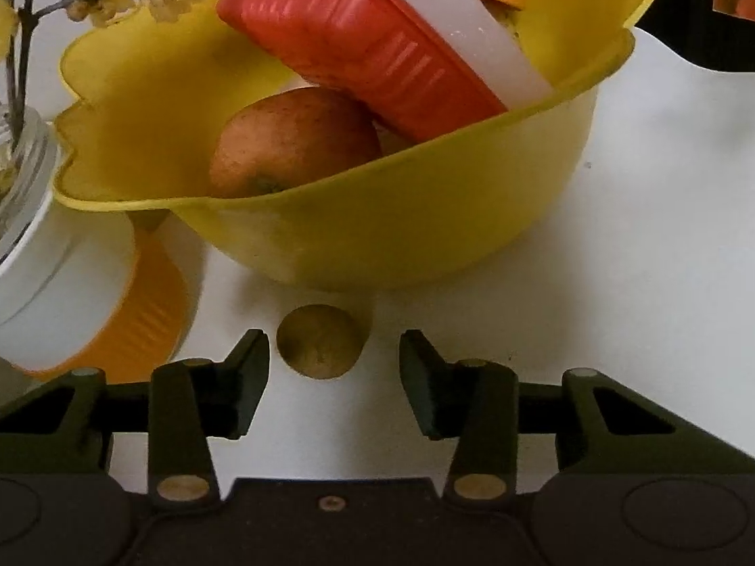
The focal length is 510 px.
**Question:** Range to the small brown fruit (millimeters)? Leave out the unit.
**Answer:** 162

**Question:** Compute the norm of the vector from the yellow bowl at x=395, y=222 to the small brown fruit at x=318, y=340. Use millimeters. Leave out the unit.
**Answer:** 60

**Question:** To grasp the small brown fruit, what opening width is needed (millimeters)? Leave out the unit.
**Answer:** 30

